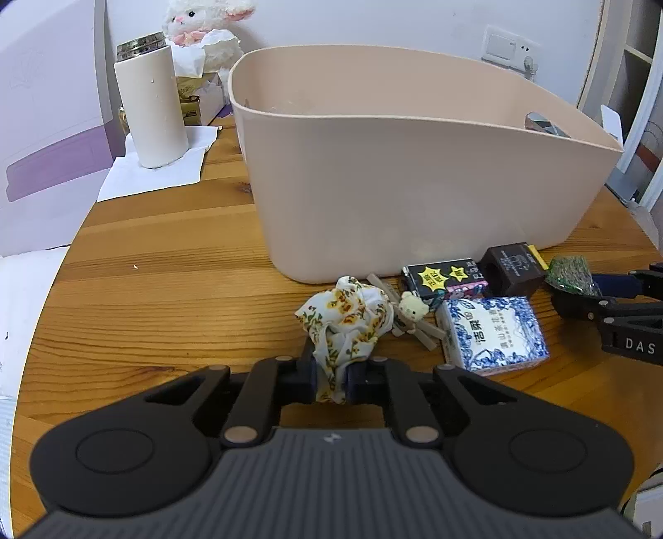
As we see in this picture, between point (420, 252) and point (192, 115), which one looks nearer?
point (420, 252)

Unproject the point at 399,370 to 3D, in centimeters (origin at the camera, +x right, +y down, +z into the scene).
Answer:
(2.1, 3.2, 9.4)

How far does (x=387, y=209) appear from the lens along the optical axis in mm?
149

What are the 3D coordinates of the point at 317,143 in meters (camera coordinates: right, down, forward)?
(-0.006, -0.050, 0.114)

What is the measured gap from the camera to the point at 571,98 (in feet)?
1.95

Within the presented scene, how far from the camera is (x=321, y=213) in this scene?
0.15 meters

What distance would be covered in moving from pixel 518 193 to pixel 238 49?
1.610 feet

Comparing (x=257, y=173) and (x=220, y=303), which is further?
(x=220, y=303)

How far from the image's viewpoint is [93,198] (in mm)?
507

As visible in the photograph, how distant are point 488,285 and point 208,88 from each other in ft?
1.39

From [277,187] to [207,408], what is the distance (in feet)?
0.33

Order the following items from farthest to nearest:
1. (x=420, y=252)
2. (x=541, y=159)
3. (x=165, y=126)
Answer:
(x=165, y=126)
(x=420, y=252)
(x=541, y=159)

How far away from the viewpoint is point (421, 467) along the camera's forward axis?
0.05 metres

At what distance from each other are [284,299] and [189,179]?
0.18m

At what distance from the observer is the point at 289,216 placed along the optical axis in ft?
0.49

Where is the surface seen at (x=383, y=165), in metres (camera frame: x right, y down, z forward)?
(0.022, -0.045, 0.127)

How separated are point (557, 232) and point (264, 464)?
0.865 ft

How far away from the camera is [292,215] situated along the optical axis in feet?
0.49

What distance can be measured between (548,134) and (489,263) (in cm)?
9.9

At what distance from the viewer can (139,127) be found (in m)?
0.26

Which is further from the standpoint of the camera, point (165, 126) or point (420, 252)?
point (165, 126)

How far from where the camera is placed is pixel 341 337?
133 mm

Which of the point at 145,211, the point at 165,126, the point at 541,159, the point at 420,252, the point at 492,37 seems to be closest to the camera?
the point at 541,159
